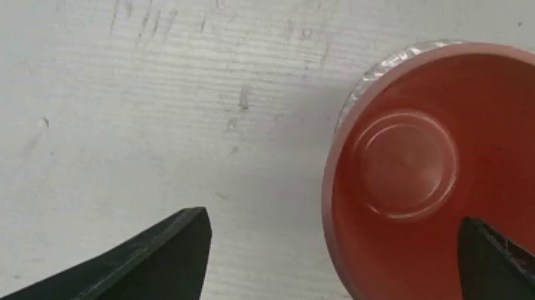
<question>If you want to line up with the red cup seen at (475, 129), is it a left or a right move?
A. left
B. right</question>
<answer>B</answer>
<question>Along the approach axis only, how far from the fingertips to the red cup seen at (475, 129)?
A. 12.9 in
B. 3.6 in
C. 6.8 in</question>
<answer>B</answer>
